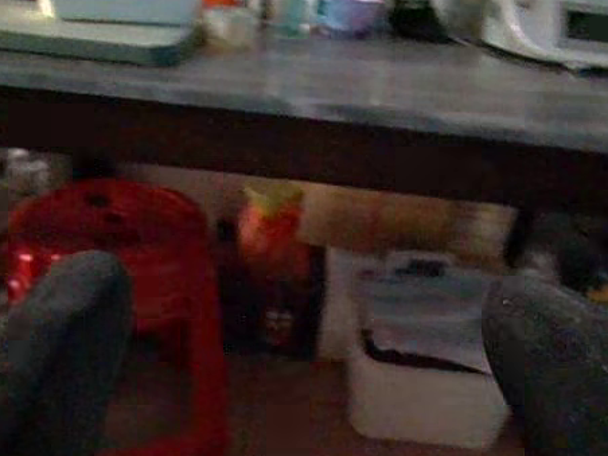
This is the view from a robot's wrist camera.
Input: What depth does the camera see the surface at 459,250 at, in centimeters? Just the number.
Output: 119.7
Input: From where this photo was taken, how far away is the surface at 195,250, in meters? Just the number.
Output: 0.813
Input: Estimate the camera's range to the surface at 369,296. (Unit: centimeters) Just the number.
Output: 105.5
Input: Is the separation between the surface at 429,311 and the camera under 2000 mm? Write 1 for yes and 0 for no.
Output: 1
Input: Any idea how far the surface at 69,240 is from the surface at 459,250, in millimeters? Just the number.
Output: 797
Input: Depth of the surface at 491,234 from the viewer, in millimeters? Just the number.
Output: 1177
